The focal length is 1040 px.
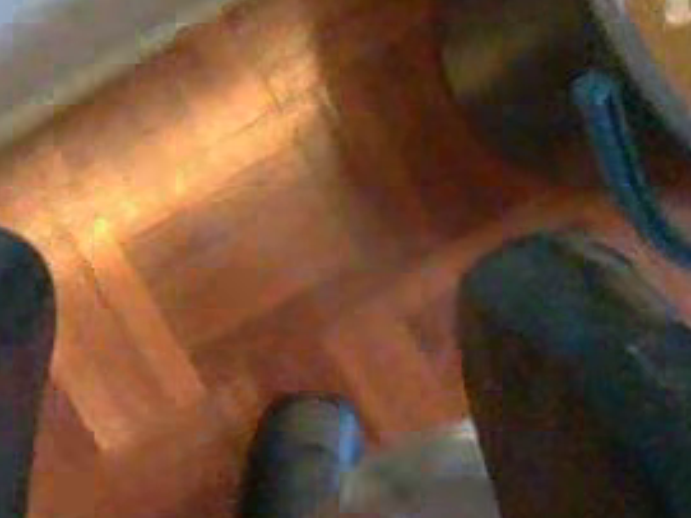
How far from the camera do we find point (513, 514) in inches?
3.95

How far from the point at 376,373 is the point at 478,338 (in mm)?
549

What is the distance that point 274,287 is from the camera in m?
0.639

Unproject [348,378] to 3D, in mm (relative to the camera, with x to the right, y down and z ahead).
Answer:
(0, 74, 649)

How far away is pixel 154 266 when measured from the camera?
628 mm

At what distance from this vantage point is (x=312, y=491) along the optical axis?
608 millimetres

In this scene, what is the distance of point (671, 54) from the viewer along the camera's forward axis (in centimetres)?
47.4

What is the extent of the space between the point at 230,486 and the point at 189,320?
0.105 metres

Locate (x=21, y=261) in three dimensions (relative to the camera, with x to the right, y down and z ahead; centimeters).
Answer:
(-3.0, 0.0, 9.2)

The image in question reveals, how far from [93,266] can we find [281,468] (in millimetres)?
166

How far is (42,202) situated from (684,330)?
57.3cm

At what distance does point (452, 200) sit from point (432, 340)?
0.087m

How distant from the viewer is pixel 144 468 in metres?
0.630

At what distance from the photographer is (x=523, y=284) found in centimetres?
9.8

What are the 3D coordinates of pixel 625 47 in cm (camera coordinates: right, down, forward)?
(10.0, -7.7, 39.2)

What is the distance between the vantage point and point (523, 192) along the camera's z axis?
666mm

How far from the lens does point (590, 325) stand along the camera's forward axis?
0.085m

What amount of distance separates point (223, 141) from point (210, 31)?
0.068 metres
